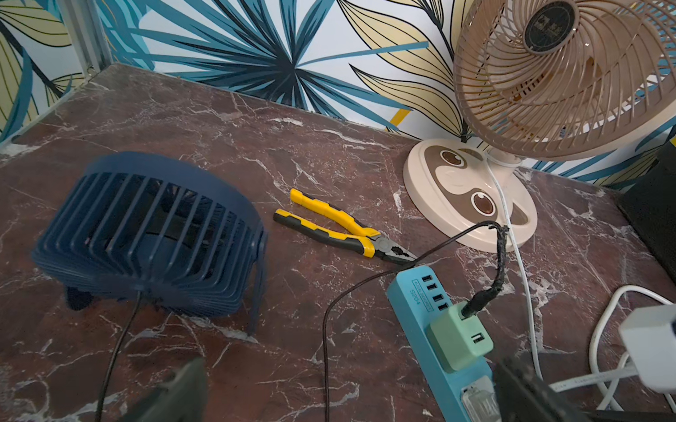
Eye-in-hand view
does the spot at pixel (x=163, y=107) exceed 22 cm in distance from the camera
Write 1 for yes and 0 for no. Answer: 1
the depth at the spot at pixel (x=63, y=135)? Answer in cm. Answer: About 37 cm.
Which has the larger depth value, the spot at pixel (x=224, y=16) or the spot at pixel (x=672, y=69)? Answer: The spot at pixel (x=224, y=16).
camera to the spot at pixel (x=308, y=85) distance pls
Answer in cm. Answer: About 52 cm.
In this picture, how far from the camera is the spot at pixel (x=94, y=101)? Answer in cm. Answer: About 42 cm.
In this picture, how far from the camera is the spot at pixel (x=634, y=253)? Answer in cm. Answer: About 49 cm.
